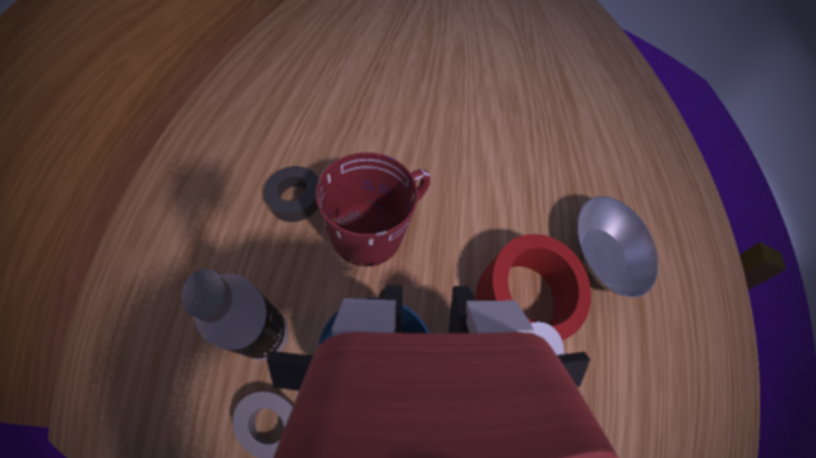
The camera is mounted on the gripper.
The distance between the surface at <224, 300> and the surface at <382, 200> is 8 in.
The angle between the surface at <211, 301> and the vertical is 89°.
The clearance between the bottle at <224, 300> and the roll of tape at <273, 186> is 4 in.
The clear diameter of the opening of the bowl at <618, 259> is 5 in.
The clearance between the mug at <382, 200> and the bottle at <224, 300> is 3 in.
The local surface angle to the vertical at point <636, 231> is 36°.
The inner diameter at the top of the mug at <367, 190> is 3 in.
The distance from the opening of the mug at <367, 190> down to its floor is 3 in.
